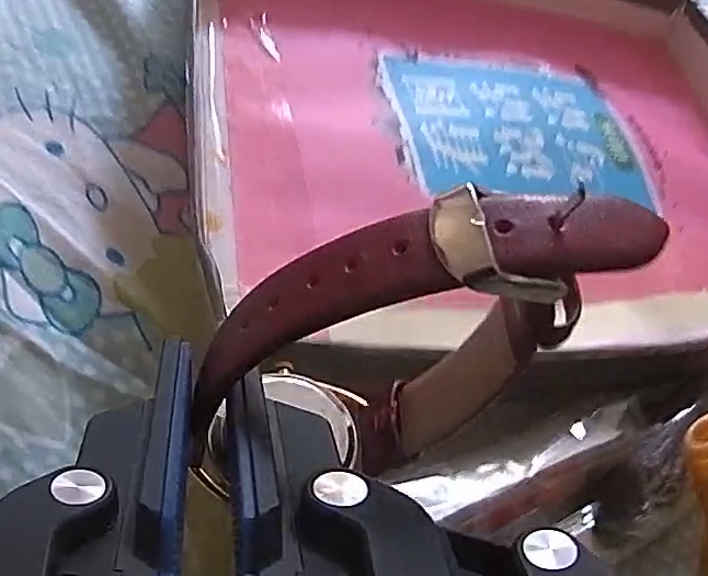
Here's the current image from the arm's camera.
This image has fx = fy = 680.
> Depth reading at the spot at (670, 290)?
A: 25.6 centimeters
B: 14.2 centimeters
A: 25.6 centimeters
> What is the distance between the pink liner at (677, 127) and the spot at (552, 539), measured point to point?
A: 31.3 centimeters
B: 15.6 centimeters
A: 31.3 centimeters
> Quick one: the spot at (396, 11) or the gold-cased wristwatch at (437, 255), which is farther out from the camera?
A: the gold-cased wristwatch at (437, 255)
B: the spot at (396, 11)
B: the spot at (396, 11)
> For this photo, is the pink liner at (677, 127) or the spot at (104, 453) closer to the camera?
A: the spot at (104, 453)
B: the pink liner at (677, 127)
A: the spot at (104, 453)
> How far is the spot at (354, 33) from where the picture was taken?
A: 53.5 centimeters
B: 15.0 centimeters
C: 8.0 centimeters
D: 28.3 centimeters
D: 28.3 centimeters
